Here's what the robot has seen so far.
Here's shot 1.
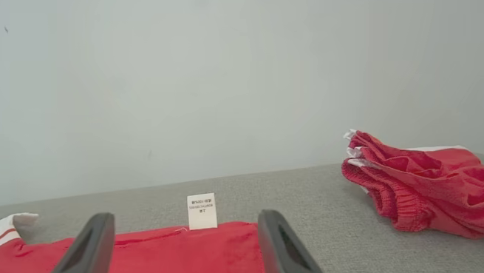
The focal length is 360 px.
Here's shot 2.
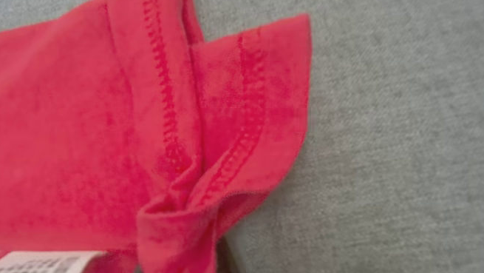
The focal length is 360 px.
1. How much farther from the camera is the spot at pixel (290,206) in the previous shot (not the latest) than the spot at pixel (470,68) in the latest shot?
282 mm
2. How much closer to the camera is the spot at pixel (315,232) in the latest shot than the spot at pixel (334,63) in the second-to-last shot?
543 mm
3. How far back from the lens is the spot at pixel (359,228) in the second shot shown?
94 mm
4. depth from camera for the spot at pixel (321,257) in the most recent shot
92 mm
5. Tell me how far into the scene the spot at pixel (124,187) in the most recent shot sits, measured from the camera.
100 mm
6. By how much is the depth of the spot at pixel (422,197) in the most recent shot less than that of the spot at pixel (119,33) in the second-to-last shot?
515 mm
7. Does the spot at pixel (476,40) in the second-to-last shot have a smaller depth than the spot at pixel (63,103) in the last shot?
no
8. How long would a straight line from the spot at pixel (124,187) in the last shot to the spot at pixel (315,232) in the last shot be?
54 mm
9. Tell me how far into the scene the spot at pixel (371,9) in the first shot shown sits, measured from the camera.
622 mm
